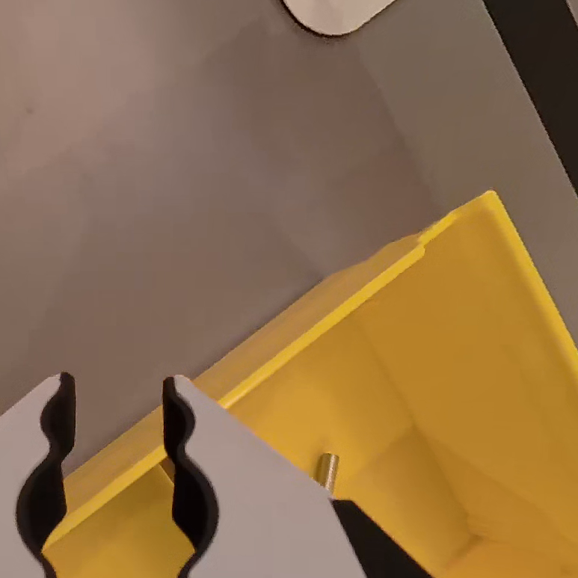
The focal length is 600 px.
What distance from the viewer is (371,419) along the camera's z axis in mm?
351

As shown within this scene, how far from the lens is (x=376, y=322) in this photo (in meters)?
0.341

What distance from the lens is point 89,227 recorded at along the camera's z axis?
0.958 feet

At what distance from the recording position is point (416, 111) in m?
0.387

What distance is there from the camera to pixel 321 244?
35.1 cm

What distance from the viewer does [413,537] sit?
1.165 ft

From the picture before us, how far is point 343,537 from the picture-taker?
3.41 inches

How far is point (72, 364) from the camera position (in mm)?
278
